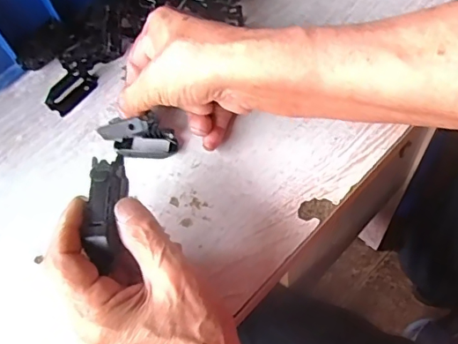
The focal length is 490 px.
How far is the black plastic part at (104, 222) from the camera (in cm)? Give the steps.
Endpoints: (117, 154), (105, 275)
Real size ~ 7.4 cm
Apparent size = sqrt((117 - 105)**2 + (275 - 154)**2) = 122 px
Depth = focal length * real size / apparent size = 490 * 7.4 / 122 = 29.7 cm
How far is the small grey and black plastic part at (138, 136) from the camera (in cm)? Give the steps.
Endpoints: (103, 138), (171, 129)
Real size ~ 5.4 cm
Apparent size = sqrt((171 - 103)**2 + (138 - 129)**2) = 69 px
Depth = focal length * real size / apparent size = 490 * 5.4 / 69 = 38.3 cm
